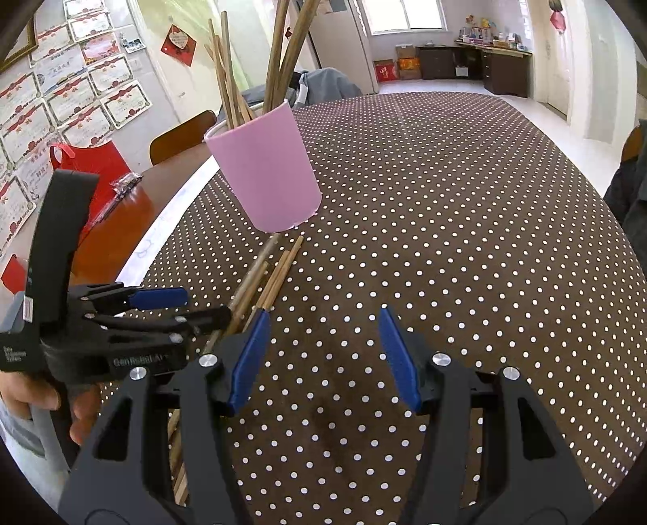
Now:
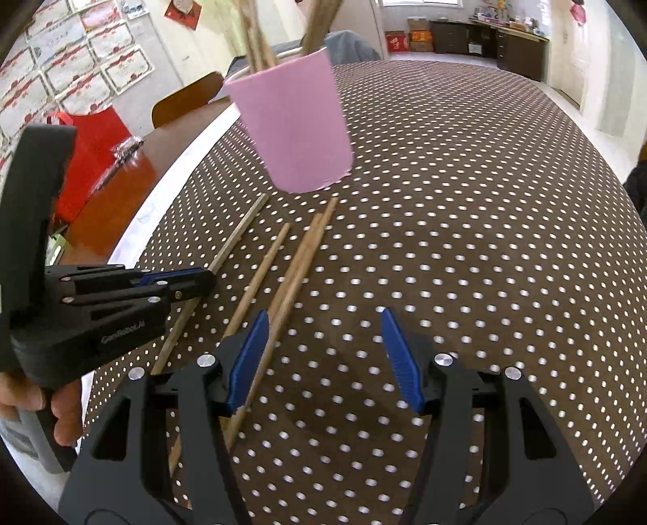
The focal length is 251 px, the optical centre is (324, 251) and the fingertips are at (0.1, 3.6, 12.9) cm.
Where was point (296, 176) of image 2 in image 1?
[268, 218]
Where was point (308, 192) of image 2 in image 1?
[280, 231]
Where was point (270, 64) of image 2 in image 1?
[244, 117]
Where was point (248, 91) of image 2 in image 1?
[223, 147]
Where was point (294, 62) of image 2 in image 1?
[260, 118]
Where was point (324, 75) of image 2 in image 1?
[289, 127]
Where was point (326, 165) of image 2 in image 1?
[293, 207]
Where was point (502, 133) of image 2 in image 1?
[474, 162]
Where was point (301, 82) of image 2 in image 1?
[268, 136]
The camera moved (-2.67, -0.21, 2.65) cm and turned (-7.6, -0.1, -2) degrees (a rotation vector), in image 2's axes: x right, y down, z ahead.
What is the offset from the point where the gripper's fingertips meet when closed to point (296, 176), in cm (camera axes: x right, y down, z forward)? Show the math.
In image 1: (268, 218)
Lens distortion: small
Corrected for the turn = (268, 218) rotated by (7.6, 0.1, 2) degrees = (269, 181)
Shift in x = 269 - 296 = -27 px
Pixels from centre = 269 - 324 = -55 px
Depth = (focal length × move right - pixels from centre × move ahead) / shift = (251 × (-2.67) - (-55) × 2.65) / (-27) = (-670.17 - (-145.75)) / (-27) = -524.42 / (-27) = 19.4 cm
Right of the camera ≈ -2.2 cm
Down from the camera ≈ -6.0 cm
From the fingertips = (right, down, depth) - fingertips = (-2.2, -6.0, 19.4) - (0.1, 3.6, 12.9) = (-2.3, -9.6, 6.5) cm
Between the fingers? no
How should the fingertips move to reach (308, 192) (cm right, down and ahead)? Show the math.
In image 1: (280, 231)
Lens distortion: small
Corrected for the turn = (280, 231) rotated by (7.6, 0.1, 2) degrees = (281, 195)
Shift in x = 281 - 308 = -27 px
Pixels from centre = 281 - 324 = -43 px
Depth = (focal length × move right - pixels from centre × move ahead) / shift = (251 × (-2.67) - (-43) × 2.65) / (-27) = (-670.17 - (-113.95)) / (-27) = -556.22 / (-27) = 20.6 cm
Right of the camera ≈ -1.3 cm
Down from the camera ≈ -5.0 cm
From the fingertips = (right, down, depth) - fingertips = (-1.3, -5.0, 20.6) - (0.1, 3.6, 12.9) = (-1.4, -8.6, 7.7) cm
Between the fingers? no
